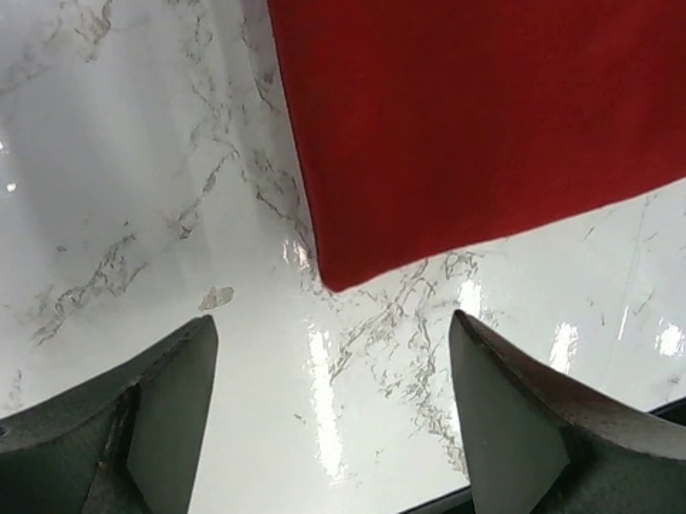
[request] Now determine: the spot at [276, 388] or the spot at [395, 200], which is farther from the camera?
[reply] the spot at [276, 388]
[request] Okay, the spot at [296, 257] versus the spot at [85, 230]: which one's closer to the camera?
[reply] the spot at [85, 230]
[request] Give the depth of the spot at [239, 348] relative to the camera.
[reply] 17.7 centimeters
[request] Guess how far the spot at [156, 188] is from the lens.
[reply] 14.4 centimeters
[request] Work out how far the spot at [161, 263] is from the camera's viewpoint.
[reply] 15.4 centimeters
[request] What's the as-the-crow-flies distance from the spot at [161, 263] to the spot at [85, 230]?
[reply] 2.2 centimeters
